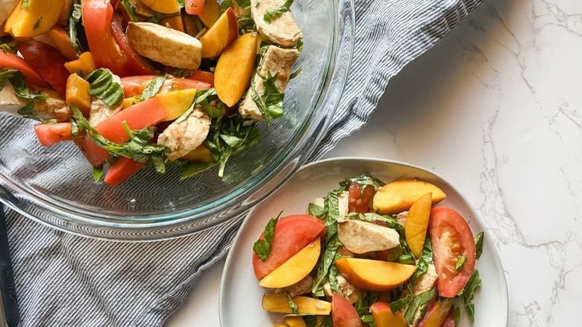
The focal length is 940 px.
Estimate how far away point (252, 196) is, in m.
0.642
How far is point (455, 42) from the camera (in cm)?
73.4
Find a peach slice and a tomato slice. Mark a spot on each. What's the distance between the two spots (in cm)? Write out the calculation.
Peach slice: at (374, 273), depth ≈ 68.0 cm
Tomato slice: at (451, 249), depth ≈ 69.3 cm
Gap in the image plane ≈ 6.0 cm
Depth gap = 69.3 - 68.0 = 1.3 cm
Straight-line distance = √(gap in the image plane² + depth gap²) = √(6.0² + 1.3²) = 6.1 cm
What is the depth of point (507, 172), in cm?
73.7
